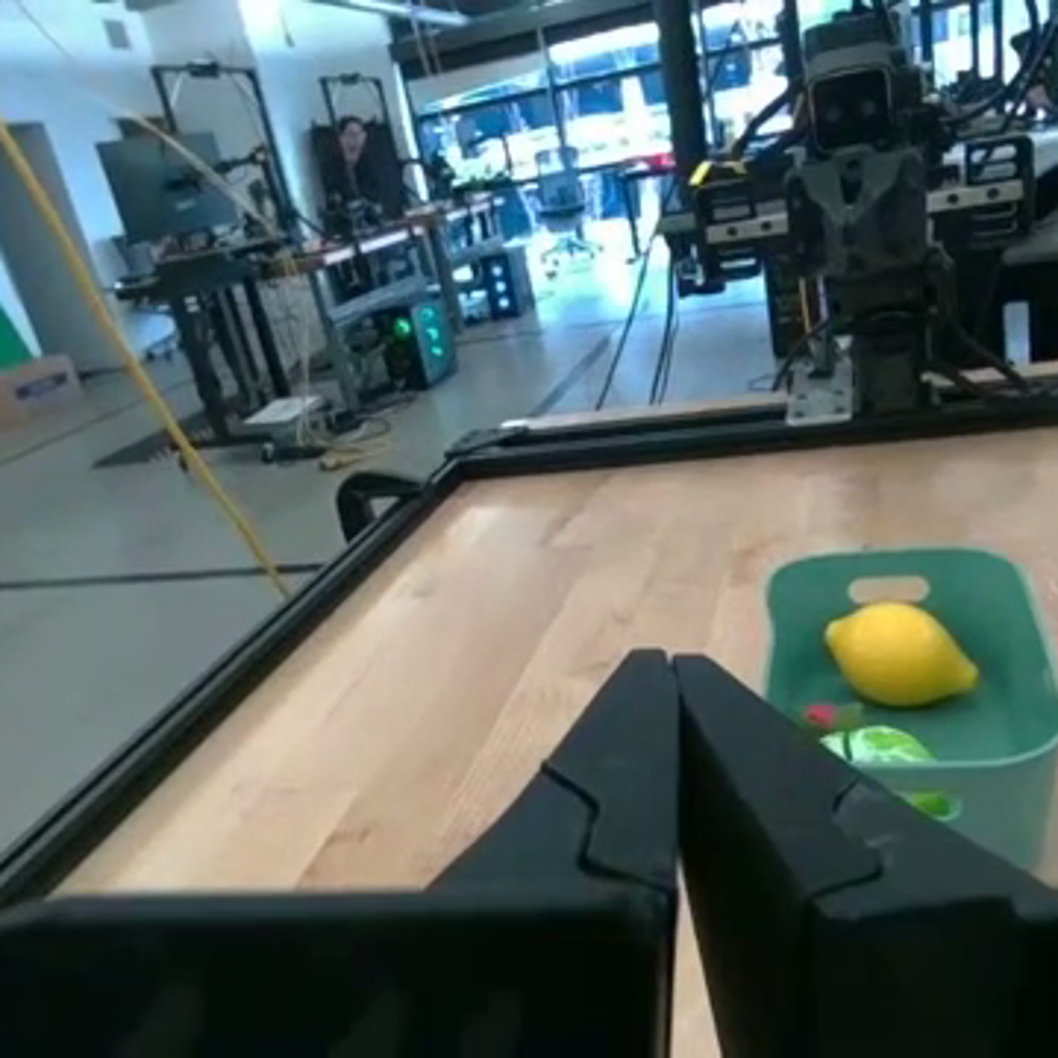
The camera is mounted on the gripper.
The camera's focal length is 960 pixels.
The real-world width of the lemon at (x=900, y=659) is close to 4.4 centimeters.
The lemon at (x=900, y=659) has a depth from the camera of 38.8 centimeters.
